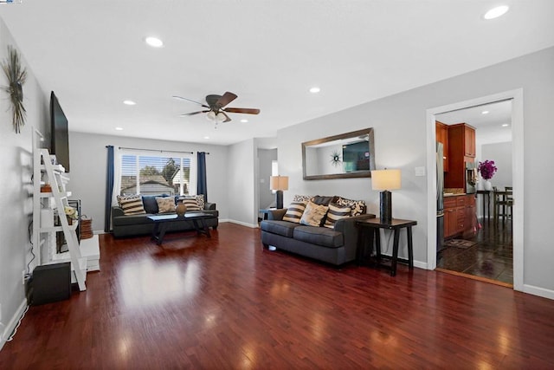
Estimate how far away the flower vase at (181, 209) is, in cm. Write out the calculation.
Edges: (180, 200), (180, 216)
Physical size ≈ 33.4 cm
Size in the image = 216 − 200 = 16 px
Focal length ≈ 260 px
Depth = focal length × physical size / size in the image = 260 × 33.4 / 16 = 542.8 cm
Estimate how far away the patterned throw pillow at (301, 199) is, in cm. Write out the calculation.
Edges: (293, 198), (312, 199)
Physical size ≈ 36.8 cm
Size in the image = √((312 − 293)² + (199 − 198)²) = 19 px
Depth = focal length × physical size / size in the image = 260 × 36.8 / 19 = 503.6 cm
